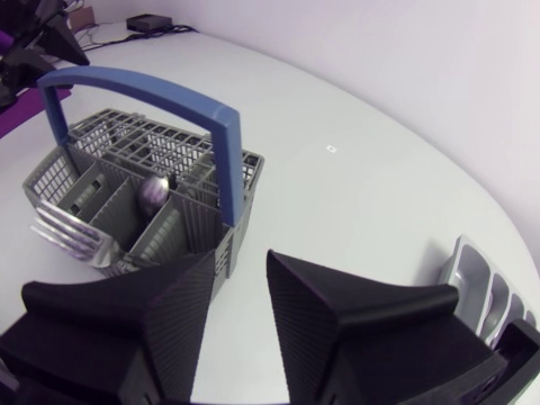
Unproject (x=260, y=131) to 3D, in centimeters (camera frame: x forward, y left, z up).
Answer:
(45.9, 1.6, 13.2)

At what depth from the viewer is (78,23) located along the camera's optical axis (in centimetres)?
121.2

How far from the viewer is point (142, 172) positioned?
8.45 inches

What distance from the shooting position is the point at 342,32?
1.774 ft

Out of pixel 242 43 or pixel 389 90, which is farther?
pixel 242 43

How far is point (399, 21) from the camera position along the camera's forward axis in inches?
17.00

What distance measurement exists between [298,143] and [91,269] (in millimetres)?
388

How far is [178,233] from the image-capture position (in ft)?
0.72

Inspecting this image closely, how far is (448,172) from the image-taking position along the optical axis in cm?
49.2

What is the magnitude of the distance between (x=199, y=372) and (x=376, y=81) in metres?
0.70

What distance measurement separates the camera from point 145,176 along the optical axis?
0.21 metres

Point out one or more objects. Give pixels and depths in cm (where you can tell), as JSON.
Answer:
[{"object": "organizer", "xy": [485, 286]}, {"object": "spoon", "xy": [154, 195], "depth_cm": 19.6}, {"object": "basket", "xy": [120, 181], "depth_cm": 22.3}]

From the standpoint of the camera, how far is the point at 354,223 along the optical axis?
0.36m

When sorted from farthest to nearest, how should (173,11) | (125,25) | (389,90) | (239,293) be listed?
1. (125,25)
2. (173,11)
3. (389,90)
4. (239,293)

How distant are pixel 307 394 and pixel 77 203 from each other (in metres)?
0.26

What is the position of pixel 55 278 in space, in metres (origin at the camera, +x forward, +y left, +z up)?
(0.230, 0.269, -0.103)

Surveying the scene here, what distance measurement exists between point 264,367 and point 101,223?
8.49 inches

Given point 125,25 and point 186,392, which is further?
point 125,25
